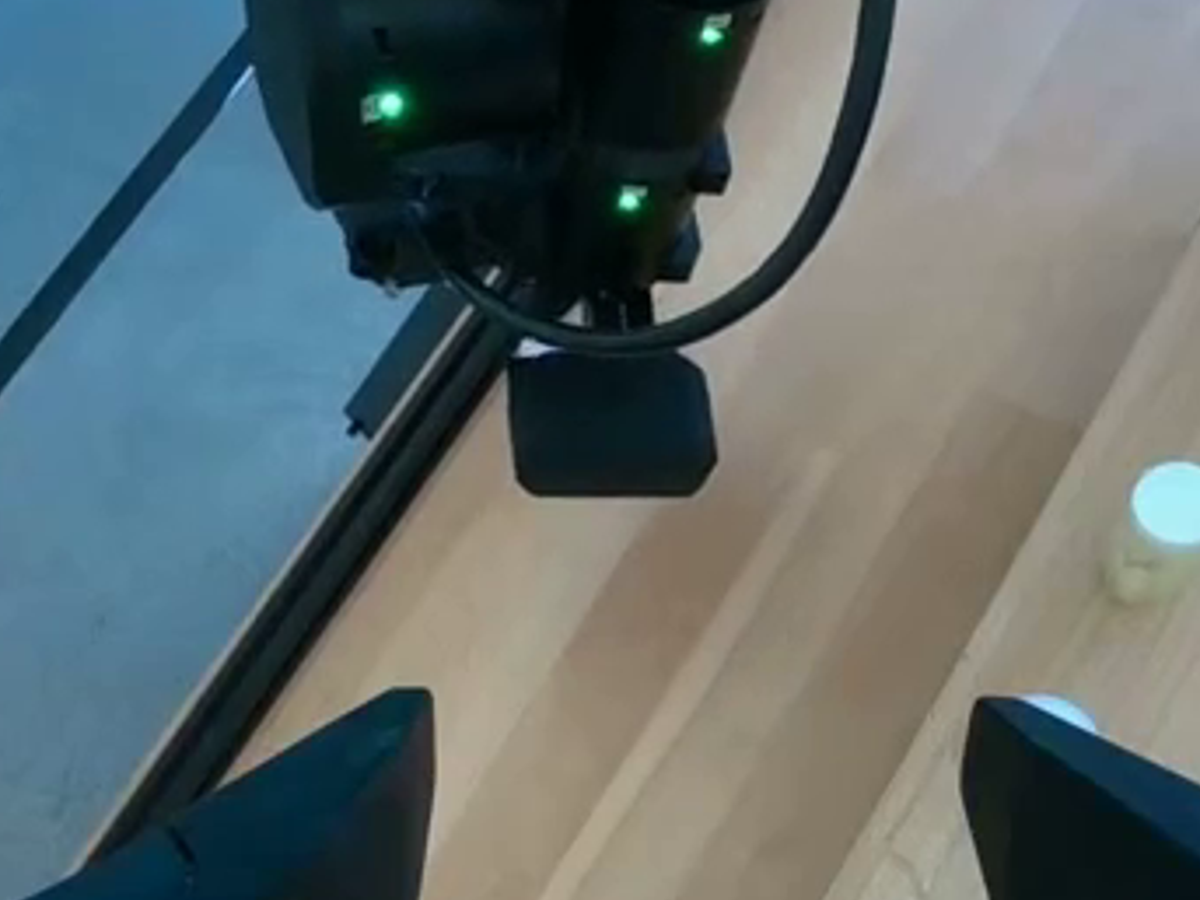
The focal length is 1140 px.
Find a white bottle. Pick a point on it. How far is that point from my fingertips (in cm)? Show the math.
Where the fingertips would meet: pixel (706, 755), depth ≈ 11.0 cm
White bottle: pixel (1170, 534), depth ≈ 32.8 cm
Ahead = object depth - fingertip depth = 32.8 - 11.0 = 21.8 cm
Right of the fingertips ≈ 15.5 cm
Down from the fingertips ≈ -2.6 cm
Total distance = √(ahead² + right² + down²) = √(21.8² + 15.5² + (-2.6)²) = 26.9 cm
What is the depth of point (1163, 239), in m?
0.480
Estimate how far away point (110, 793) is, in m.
1.415
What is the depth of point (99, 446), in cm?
163.0
